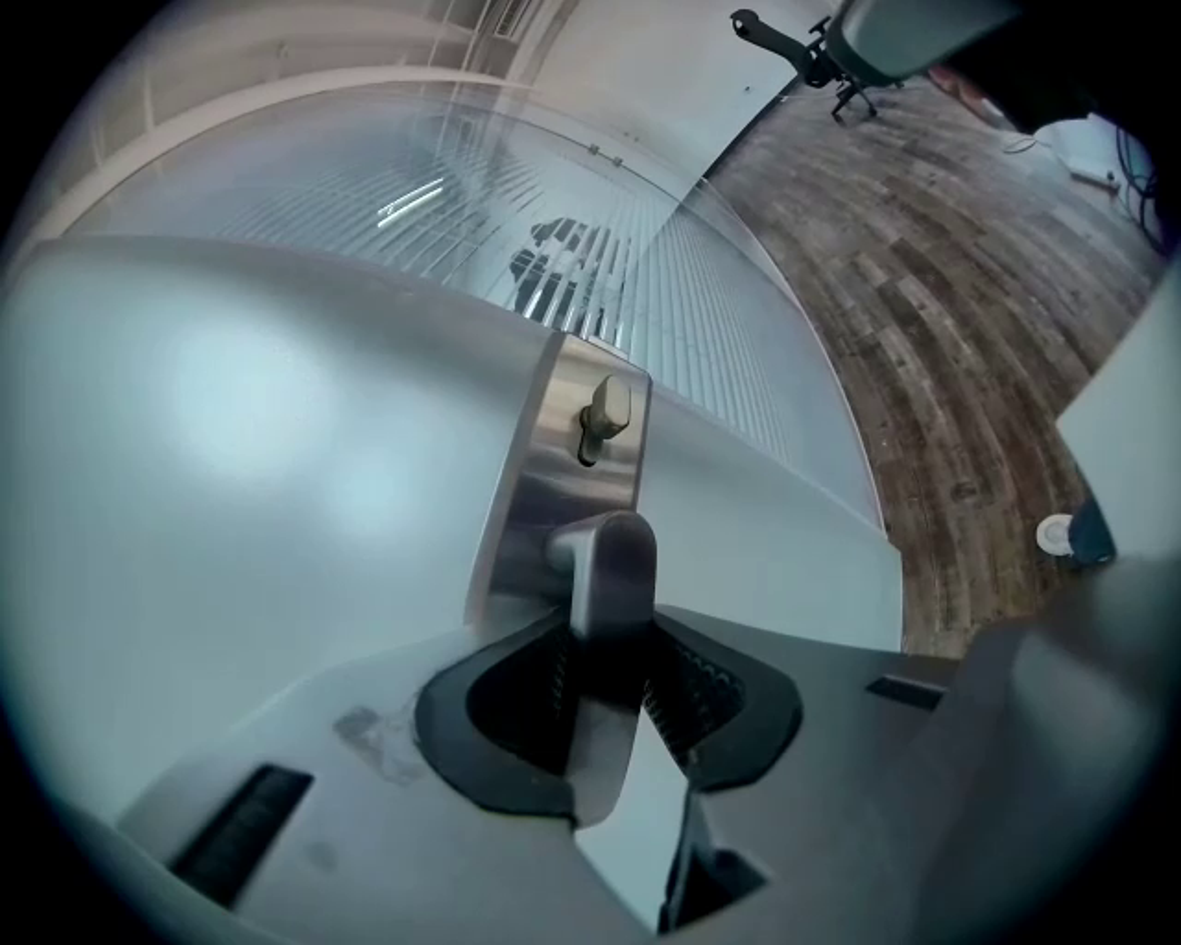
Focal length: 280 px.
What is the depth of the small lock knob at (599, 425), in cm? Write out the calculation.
True size ~ 4.1 cm
Edge pixels: (579, 457), (626, 384)
Size in pixels = sqrt((626 - 579)**2 + (457 - 384)**2) = 87 px
Distance = focal length * true size / size in pixels = 280 * 4.1 / 87 = 13.2 cm
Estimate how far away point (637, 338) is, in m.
0.322
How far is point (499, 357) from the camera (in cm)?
21.3
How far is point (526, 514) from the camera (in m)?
0.118
